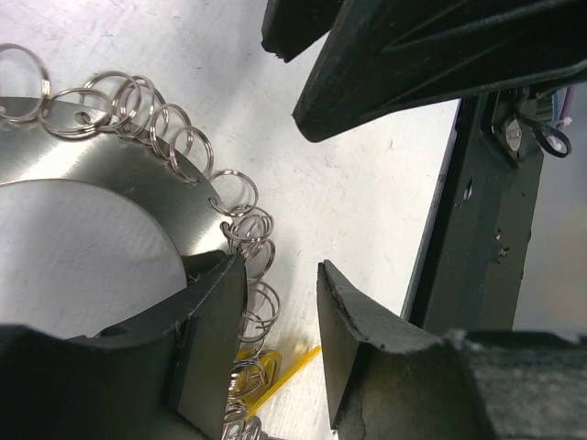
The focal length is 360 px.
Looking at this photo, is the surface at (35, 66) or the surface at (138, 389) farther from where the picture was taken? The surface at (35, 66).
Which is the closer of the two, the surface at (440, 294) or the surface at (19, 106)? The surface at (19, 106).
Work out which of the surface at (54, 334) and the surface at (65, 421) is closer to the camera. The surface at (65, 421).
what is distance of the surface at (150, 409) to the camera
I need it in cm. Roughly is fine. 6 cm.
